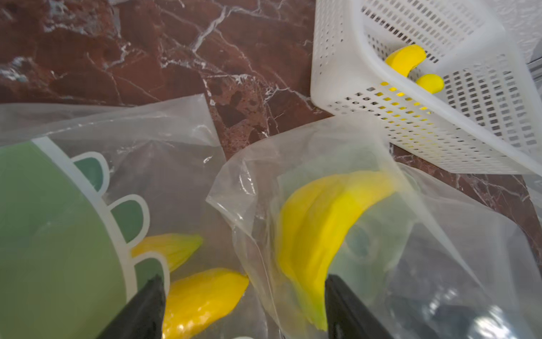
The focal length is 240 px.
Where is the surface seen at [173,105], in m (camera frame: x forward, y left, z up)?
(0.204, 0.088, 0.054)

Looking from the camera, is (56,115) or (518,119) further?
(518,119)

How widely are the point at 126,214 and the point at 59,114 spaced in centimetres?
10.5

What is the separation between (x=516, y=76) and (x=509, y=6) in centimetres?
21.2

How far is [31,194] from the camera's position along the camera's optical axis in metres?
0.10

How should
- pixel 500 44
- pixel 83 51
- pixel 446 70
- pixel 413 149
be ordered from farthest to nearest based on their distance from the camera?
pixel 446 70
pixel 500 44
pixel 413 149
pixel 83 51

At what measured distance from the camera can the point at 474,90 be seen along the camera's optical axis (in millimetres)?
426

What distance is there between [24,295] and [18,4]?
8.06 inches

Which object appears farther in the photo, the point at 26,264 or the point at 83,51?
the point at 83,51

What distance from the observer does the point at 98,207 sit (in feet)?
0.38

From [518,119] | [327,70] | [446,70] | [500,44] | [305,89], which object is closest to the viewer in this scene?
[327,70]

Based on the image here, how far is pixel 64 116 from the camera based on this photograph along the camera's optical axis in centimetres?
15.9

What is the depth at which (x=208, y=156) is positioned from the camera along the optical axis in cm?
21.0

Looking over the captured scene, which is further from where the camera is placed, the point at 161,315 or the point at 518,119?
the point at 518,119

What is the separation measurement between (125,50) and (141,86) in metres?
0.04

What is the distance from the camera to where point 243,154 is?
22.8 centimetres

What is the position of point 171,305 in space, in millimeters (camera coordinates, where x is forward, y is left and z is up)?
(145, 61, -76)

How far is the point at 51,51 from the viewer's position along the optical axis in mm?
163

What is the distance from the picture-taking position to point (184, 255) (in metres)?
0.16

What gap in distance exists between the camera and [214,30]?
9.82 inches

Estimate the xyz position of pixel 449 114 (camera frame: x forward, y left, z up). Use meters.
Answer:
(0.224, -0.152, 0.046)

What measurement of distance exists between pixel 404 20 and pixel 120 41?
0.42m

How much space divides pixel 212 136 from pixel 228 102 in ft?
0.14
